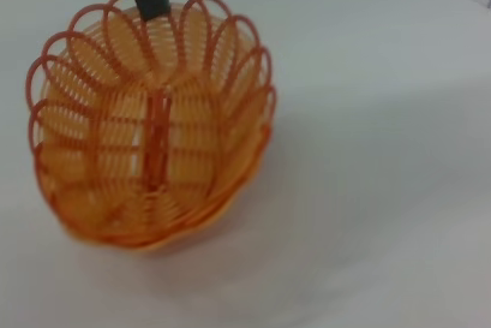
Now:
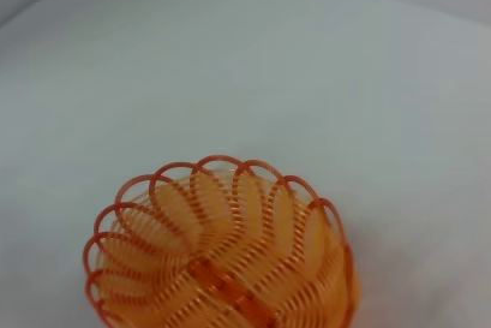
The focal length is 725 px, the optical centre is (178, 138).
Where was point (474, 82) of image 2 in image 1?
out of view
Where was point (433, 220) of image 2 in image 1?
out of view
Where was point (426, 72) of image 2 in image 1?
out of view
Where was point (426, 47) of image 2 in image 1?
out of view
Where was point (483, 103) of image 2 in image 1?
out of view
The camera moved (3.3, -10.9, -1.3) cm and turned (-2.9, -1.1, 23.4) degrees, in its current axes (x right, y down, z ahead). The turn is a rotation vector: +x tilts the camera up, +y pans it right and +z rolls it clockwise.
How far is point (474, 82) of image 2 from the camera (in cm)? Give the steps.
Match in image 1: out of view, so can't triangulate
Depth ~ 48.8 cm
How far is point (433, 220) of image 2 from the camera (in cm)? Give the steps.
Match in image 1: out of view, so can't triangulate
Depth ~ 42.0 cm
